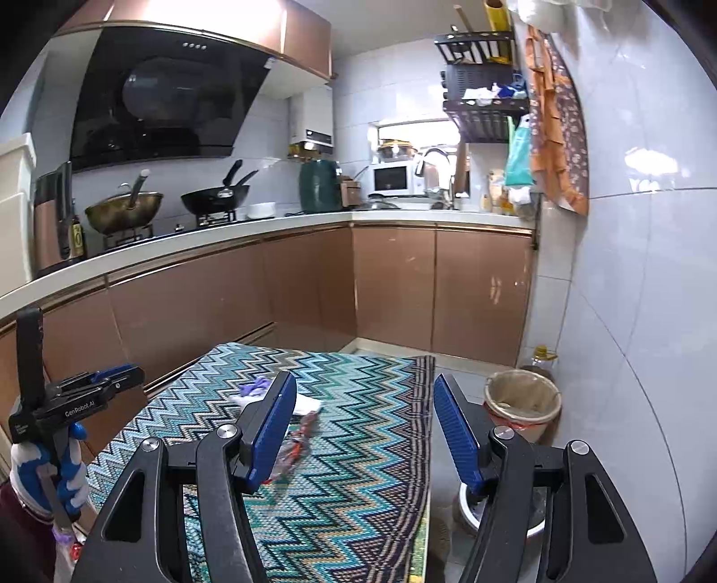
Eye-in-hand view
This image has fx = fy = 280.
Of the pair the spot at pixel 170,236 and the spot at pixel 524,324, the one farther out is the spot at pixel 524,324.
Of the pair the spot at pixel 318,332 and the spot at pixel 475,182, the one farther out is the spot at pixel 475,182.
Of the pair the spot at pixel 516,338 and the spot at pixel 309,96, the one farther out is the spot at pixel 309,96.
